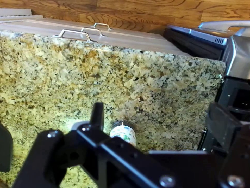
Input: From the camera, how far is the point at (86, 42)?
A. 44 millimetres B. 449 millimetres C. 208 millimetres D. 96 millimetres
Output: B.
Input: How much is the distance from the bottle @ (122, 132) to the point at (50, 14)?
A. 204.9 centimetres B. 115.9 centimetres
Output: B.
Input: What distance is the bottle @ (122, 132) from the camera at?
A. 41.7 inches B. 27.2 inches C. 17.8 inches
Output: C.
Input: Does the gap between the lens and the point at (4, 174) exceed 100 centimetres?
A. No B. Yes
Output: A.
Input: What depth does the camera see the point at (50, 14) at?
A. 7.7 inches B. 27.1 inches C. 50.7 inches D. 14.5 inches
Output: C.
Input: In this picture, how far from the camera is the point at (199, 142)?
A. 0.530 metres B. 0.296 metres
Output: A.
